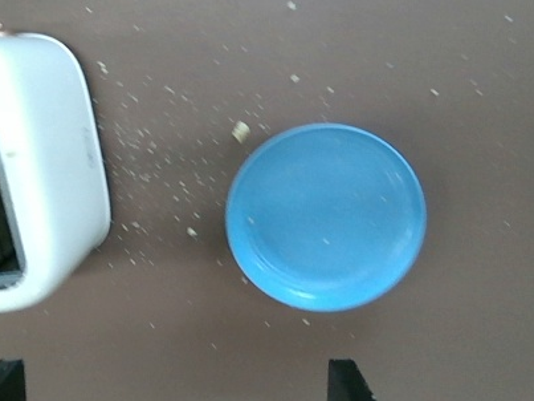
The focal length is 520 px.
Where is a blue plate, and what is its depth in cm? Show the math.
Pixel: (326, 215)
Edge pixels: (257, 285), (394, 148)
Size in the image = sqrt((394 - 257)^2 + (285 - 148)^2) = 194 px
Physical size ≈ 19.7 cm
Depth = focal length * physical size / size in the image = 520 * 19.7 / 194 = 52.8 cm
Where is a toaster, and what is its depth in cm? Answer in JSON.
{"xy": [1, 104], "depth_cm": 37.7}
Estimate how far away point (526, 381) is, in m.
0.565
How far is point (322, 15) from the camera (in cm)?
49.2
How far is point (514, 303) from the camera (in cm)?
54.5
